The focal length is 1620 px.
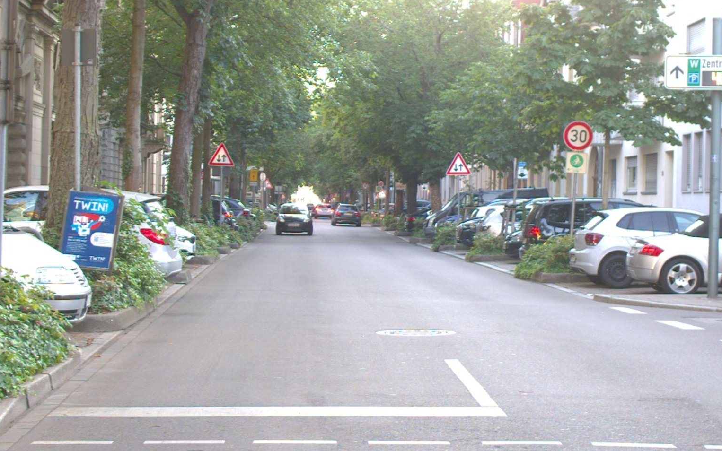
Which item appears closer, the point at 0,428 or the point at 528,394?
the point at 0,428

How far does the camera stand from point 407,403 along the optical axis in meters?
11.9

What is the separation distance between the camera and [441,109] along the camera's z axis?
65662 millimetres

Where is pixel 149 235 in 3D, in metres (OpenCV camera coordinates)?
(-2.93, 0.14, 22.45)

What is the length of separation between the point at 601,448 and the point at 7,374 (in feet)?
13.6

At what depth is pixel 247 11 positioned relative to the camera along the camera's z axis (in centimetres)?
4454

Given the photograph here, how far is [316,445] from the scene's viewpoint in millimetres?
9943

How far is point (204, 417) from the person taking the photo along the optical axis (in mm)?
11132

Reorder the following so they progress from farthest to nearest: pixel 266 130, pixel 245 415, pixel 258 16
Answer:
pixel 266 130 > pixel 258 16 > pixel 245 415

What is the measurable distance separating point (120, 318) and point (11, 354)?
5.76m

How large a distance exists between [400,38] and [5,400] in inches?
2150

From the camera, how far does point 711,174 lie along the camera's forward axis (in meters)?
47.1

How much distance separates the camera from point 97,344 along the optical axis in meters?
16.1

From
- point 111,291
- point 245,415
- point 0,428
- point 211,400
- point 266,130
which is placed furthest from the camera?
point 266,130

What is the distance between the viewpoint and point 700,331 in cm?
1825

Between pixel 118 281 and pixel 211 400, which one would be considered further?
pixel 118 281

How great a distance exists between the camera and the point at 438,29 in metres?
64.0

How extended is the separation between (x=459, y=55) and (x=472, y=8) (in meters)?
2.00

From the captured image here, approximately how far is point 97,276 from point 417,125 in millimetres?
48503

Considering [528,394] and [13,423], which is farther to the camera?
[528,394]

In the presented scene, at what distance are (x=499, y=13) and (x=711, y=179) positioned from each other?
1992 centimetres

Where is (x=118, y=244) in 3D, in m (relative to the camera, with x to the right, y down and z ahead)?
(-2.79, 0.21, 18.59)

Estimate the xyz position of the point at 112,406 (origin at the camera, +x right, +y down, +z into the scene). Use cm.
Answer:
(-179, 130, 1170)
